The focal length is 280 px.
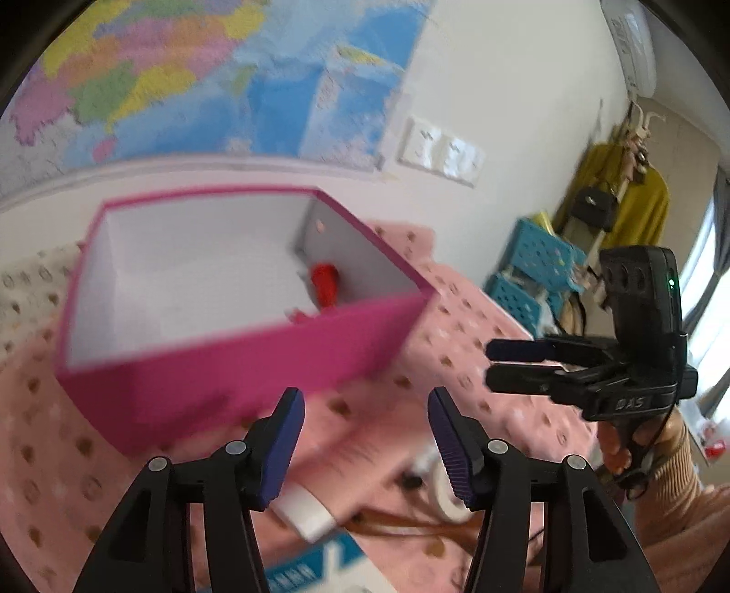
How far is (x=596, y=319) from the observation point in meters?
1.090

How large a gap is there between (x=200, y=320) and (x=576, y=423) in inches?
20.07

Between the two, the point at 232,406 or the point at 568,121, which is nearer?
the point at 232,406

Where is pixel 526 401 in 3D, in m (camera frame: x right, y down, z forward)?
(0.213, 0.107, 0.320)

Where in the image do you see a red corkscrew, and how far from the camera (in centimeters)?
[326, 285], 33.6 centimeters

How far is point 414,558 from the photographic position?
15.2cm

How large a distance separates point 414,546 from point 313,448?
11.5 centimetres

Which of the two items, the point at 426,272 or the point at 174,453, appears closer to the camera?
the point at 174,453

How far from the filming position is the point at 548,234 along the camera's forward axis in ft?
2.345

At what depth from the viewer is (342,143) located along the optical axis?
35.7cm

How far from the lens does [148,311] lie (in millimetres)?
241

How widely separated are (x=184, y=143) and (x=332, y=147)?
0.688ft

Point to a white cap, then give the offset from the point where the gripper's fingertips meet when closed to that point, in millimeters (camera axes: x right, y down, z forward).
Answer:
(310, 507), offset (-34, 80, 13)

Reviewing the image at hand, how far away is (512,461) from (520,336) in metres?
0.443

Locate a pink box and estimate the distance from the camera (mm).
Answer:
(237,365), 153 mm

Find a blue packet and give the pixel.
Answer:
[310, 570]

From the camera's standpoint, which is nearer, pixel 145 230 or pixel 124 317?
pixel 124 317

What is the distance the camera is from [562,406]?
1.083 ft

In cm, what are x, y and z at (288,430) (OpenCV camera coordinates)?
(-2.8, 3.9, 9.2)

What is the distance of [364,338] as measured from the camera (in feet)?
0.721

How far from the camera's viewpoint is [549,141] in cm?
60.0
